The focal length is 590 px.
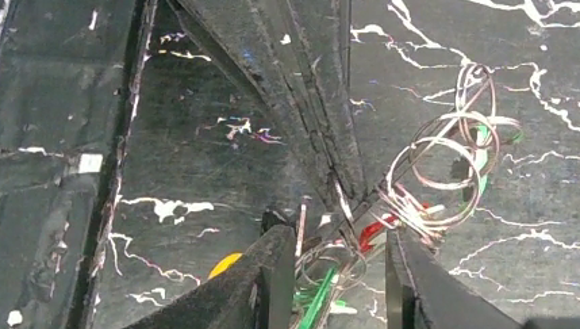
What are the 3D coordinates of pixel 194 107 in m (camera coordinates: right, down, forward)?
(-0.046, -0.028, 0.297)

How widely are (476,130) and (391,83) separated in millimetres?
50

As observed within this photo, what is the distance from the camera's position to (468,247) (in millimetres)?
267

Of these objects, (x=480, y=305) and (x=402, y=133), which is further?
(x=402, y=133)

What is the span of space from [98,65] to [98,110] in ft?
0.081

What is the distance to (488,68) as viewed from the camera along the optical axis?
0.299 metres

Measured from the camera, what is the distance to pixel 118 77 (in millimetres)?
306

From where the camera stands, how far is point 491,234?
0.878 feet

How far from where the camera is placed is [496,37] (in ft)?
1.000

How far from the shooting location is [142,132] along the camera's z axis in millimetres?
293

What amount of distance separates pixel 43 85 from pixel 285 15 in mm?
211

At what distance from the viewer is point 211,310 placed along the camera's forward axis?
92mm

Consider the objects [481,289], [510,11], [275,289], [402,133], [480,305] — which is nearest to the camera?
[480,305]

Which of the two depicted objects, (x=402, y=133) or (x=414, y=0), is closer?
(x=402, y=133)

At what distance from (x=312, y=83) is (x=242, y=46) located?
0.060 feet

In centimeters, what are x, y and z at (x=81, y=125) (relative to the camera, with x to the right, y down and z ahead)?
(-9.9, -1.9, 29.8)

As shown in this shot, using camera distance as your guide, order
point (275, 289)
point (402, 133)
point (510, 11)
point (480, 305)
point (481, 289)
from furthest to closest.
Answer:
point (510, 11) > point (402, 133) > point (481, 289) > point (275, 289) > point (480, 305)

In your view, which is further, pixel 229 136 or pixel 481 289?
pixel 229 136

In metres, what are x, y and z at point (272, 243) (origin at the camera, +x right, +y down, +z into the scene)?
(-0.003, 0.017, 0.132)

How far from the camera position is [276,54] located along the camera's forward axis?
0.447ft

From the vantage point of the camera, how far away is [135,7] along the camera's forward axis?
1.050 feet

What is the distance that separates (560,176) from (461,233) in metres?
0.060

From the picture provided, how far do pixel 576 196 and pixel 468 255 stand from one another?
0.064 metres
